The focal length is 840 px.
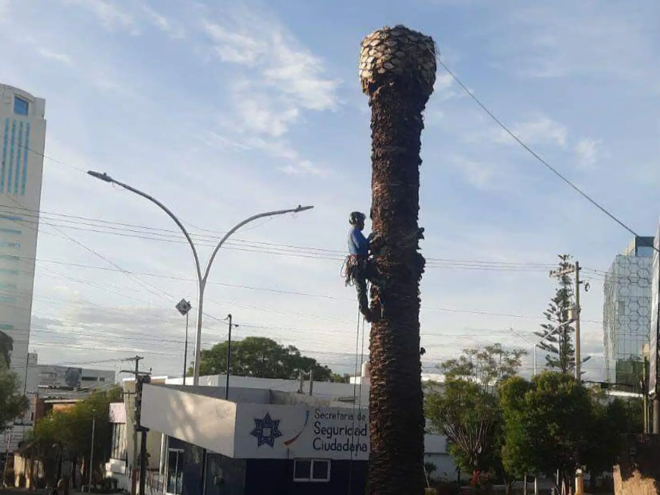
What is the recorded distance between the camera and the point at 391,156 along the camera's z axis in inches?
543

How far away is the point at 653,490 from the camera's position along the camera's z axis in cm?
2638

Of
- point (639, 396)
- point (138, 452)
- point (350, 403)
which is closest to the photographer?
point (350, 403)

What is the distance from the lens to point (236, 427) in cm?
2157

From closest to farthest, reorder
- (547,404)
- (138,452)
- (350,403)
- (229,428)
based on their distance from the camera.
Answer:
(229,428)
(547,404)
(350,403)
(138,452)

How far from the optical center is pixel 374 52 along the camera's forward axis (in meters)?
14.1

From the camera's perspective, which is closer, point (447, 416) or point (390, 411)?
point (390, 411)

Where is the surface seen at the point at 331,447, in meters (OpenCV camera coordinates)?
(0.05, 5.49, 23.05)

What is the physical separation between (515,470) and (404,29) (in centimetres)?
2092

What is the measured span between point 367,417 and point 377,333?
1114 centimetres

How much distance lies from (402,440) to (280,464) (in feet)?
36.1

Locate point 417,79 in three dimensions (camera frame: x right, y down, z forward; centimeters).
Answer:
(147, -282, 1402)

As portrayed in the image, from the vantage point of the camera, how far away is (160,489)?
33969mm

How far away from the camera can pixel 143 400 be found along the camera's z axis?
2999cm

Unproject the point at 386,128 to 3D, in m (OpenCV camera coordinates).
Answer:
(0.94, -1.99, 13.95)

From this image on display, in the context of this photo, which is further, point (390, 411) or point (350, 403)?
point (350, 403)

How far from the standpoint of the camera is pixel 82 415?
207ft

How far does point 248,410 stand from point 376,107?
10278mm

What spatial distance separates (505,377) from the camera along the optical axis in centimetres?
4595

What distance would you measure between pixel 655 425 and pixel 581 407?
2578 mm

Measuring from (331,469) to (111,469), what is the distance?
118 ft

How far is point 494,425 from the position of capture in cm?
4200

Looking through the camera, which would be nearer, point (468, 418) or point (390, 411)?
point (390, 411)
